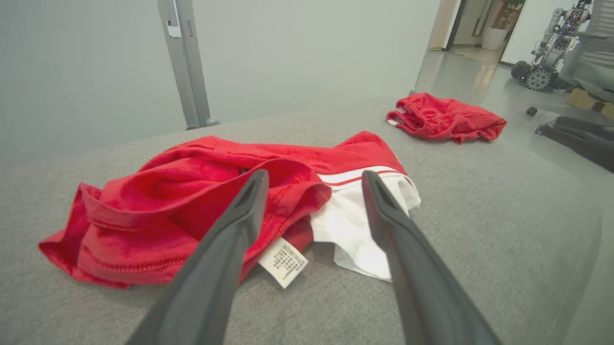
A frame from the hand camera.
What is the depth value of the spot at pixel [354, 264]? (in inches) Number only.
7.7
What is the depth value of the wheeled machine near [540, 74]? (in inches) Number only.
87.1
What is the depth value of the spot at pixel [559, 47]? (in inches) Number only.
84.5
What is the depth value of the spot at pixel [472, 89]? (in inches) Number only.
82.1
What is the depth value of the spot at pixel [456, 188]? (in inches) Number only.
11.7
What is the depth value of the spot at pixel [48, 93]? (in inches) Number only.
17.3
